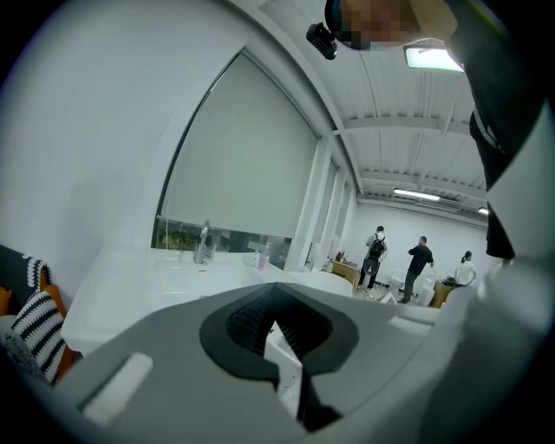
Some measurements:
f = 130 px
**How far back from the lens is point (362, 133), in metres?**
1.75 m

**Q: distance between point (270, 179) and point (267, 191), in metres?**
0.12 m

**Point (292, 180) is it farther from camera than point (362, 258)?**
nope

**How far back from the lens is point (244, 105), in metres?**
0.87 m

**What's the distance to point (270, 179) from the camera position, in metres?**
1.26 m

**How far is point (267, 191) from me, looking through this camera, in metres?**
1.25 m

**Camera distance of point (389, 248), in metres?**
3.17 m

